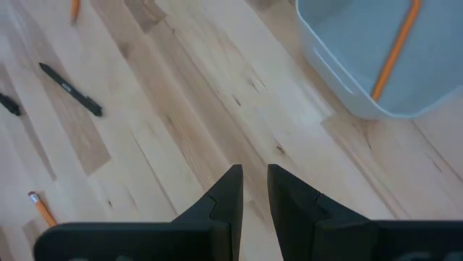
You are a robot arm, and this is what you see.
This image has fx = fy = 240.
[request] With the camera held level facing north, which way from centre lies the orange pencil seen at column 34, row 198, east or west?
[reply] west
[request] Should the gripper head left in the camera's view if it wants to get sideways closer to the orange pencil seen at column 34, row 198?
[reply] yes
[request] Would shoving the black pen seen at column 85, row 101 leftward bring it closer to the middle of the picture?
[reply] no
